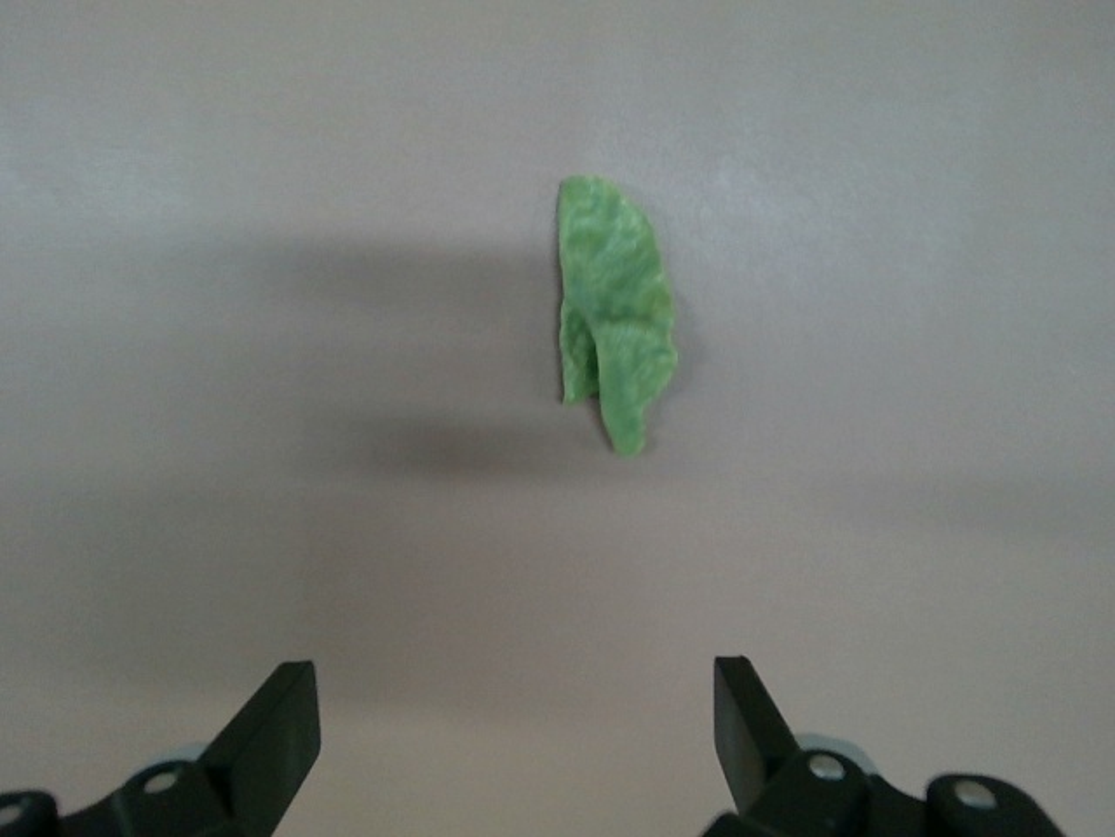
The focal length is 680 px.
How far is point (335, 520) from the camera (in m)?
0.395
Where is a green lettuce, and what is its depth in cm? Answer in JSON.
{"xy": [614, 337], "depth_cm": 33.8}
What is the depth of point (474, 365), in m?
0.367
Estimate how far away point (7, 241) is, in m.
0.363
